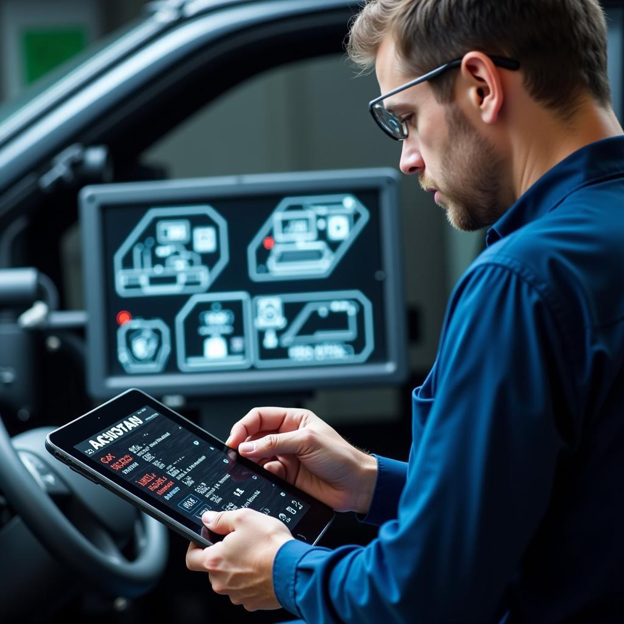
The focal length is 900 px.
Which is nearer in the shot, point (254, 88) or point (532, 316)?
point (532, 316)

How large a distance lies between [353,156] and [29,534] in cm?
286

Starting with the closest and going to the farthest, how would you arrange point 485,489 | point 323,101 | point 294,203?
1. point 485,489
2. point 294,203
3. point 323,101

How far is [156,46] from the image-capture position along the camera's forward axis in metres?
1.85

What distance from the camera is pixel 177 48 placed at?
1836 millimetres

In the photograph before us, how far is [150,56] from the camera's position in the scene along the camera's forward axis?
6.03ft

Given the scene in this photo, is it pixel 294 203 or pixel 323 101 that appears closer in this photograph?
pixel 294 203

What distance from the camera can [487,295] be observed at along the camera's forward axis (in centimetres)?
71

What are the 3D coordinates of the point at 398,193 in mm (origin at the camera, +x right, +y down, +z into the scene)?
(173, -238, 1814)

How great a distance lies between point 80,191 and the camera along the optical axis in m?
1.82

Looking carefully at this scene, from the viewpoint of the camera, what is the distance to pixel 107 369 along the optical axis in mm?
1831

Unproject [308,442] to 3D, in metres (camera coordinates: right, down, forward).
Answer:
(0.00, 0.15, 1.05)

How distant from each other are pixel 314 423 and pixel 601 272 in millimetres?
447

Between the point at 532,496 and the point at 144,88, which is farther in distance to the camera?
the point at 144,88

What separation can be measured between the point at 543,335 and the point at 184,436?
498 mm

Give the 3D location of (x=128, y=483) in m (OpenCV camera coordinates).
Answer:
(-0.19, 0.17, 0.91)

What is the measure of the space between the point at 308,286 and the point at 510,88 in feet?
3.41

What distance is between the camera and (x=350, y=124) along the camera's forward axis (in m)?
3.86

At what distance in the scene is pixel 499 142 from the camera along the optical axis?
0.83m

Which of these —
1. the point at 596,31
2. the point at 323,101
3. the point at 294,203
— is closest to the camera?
the point at 596,31

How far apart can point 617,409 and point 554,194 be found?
0.20 metres

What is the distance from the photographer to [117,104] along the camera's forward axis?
182 cm

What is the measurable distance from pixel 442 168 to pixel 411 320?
2060 mm
